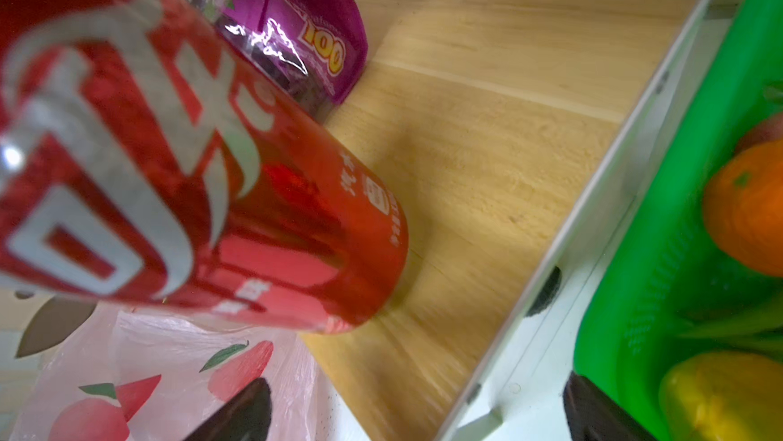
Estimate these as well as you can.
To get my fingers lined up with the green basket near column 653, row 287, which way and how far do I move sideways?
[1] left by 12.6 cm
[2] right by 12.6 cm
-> 2
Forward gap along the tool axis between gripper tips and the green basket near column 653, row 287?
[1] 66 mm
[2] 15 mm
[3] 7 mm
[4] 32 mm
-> 1
